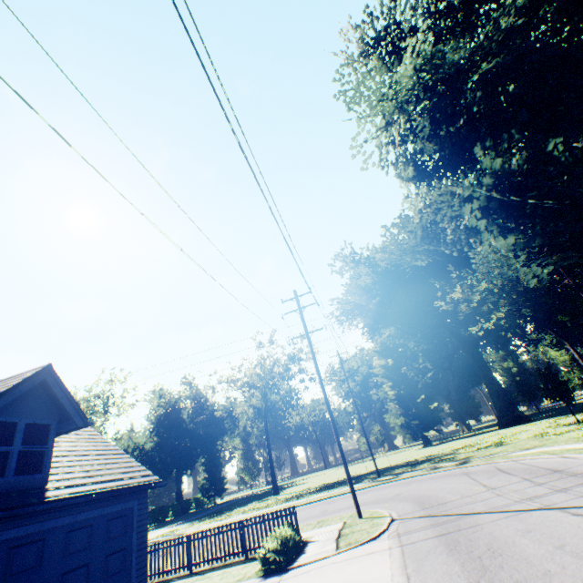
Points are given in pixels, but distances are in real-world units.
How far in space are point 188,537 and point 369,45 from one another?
109ft

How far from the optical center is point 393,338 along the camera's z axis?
56.2m

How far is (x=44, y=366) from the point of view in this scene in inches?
340

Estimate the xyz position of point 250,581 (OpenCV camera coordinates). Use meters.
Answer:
(-1.26, 9.00, 9.04)

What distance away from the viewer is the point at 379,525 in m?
10.8

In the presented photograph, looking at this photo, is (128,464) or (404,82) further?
(404,82)

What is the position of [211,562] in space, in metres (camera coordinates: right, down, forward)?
(-3.33, 11.34, 12.20)

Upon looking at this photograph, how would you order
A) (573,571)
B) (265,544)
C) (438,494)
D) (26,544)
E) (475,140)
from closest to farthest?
(573,571) < (26,544) < (265,544) < (438,494) < (475,140)

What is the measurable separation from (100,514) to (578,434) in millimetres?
26904

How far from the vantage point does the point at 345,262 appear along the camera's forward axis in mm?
49156

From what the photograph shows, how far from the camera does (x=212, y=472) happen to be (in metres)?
63.1

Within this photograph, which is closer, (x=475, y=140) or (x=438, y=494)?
(x=438, y=494)

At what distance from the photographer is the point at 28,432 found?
8.41 metres

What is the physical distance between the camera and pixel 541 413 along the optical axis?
54.2 metres

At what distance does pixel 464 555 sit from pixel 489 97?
85.6ft

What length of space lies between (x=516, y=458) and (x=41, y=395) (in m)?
22.3

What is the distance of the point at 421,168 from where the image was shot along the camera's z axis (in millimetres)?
22016

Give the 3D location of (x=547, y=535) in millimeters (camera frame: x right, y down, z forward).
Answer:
(5773, 5505, 6586)

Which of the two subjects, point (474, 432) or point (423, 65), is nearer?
point (423, 65)

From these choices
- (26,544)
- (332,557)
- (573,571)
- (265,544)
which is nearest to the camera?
(573,571)

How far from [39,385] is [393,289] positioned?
142 ft

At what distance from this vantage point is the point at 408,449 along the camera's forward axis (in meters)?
58.8

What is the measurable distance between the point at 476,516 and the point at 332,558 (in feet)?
15.3
